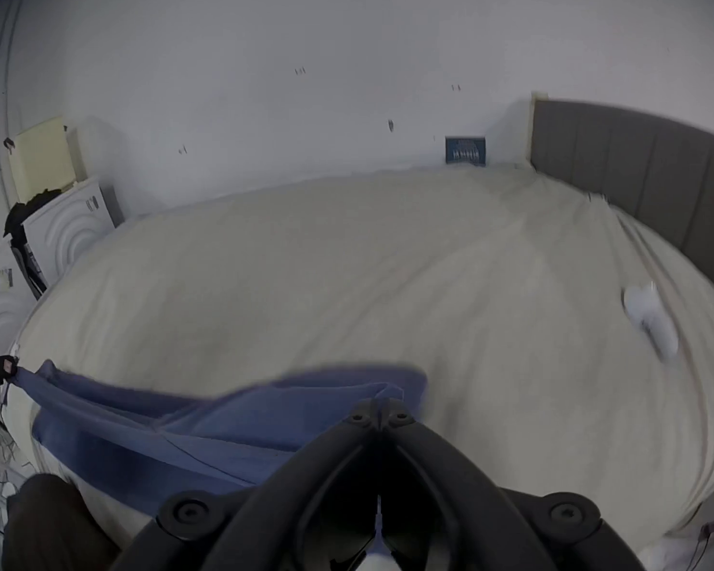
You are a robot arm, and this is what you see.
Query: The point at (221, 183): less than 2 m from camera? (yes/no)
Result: yes
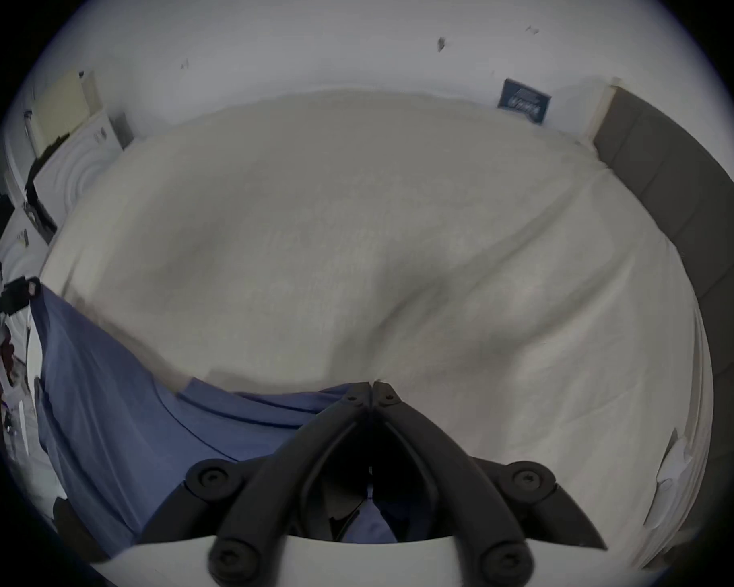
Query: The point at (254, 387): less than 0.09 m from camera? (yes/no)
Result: no
